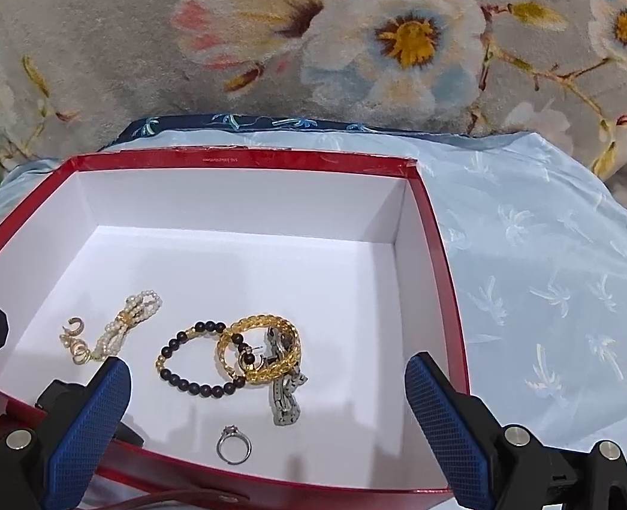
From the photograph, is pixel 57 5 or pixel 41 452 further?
pixel 57 5

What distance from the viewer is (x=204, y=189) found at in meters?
0.321

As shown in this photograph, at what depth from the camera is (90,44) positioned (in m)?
0.338

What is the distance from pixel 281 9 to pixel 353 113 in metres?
0.158

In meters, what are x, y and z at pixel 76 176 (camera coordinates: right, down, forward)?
(-0.236, -0.081, 0.314)

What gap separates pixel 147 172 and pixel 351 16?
266 mm

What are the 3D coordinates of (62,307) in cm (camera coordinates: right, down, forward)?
(-22.3, 4.7, 27.6)

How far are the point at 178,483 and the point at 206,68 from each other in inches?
16.24

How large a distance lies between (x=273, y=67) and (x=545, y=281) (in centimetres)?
37.3

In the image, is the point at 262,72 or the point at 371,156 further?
the point at 262,72

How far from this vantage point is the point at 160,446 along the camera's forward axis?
0.199 m

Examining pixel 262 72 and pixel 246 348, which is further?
pixel 262 72

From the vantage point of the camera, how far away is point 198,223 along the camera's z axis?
1.140ft

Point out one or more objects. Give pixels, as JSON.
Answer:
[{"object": "silver ring", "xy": [235, 444]}, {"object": "beaded bracelet", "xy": [187, 359]}, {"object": "gold chain", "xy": [262, 347]}]

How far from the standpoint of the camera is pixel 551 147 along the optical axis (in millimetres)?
427

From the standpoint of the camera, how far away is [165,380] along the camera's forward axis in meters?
0.234

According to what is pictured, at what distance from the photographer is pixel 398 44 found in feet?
1.176

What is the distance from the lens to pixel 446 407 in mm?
85
